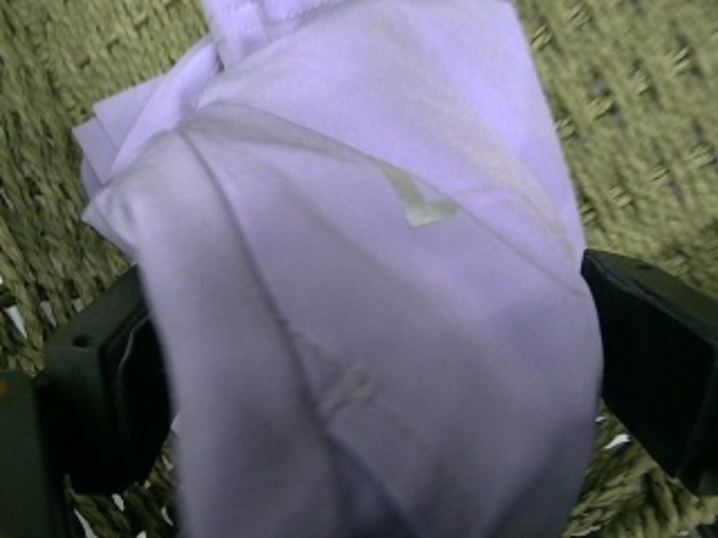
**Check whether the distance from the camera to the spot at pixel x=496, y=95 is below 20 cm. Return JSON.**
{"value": true}

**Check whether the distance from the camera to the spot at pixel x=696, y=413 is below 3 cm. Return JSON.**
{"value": false}

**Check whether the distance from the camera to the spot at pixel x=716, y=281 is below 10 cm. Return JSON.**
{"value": false}

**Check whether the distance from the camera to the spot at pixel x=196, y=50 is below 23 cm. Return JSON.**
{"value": true}

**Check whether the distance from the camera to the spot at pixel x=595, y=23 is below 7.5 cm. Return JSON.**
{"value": false}

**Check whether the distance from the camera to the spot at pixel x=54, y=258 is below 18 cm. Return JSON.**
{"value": true}

